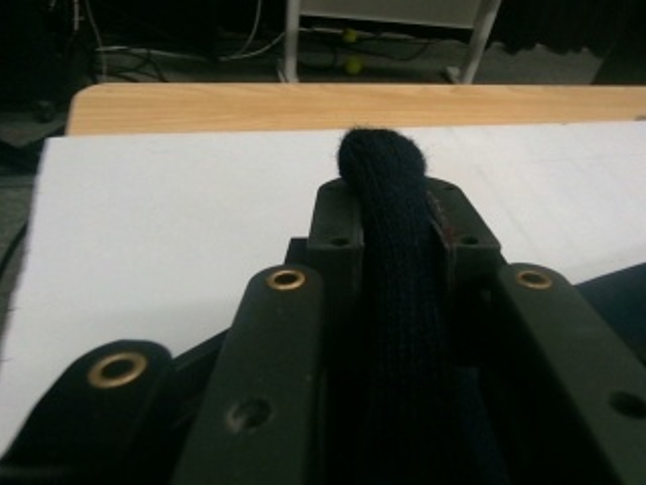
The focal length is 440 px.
| farther object (the spot at <162, 255> | the spot at <453, 176>) | The spot at <453, 176> |
| farther object (the spot at <99, 213> | the spot at <426, 251>) | The spot at <99, 213> |
| farther object (the spot at <354, 142> | the spot at <408, 411>) | The spot at <354, 142> |
| point-to-point distance the spot at <453, 176>–the spot at <354, 142> | 0.213 m |
| camera depth of the spot at <150, 296> | 0.222 m |
| Euclidean distance the spot at <99, 213> to the spot at <408, 411> | 0.229 m |
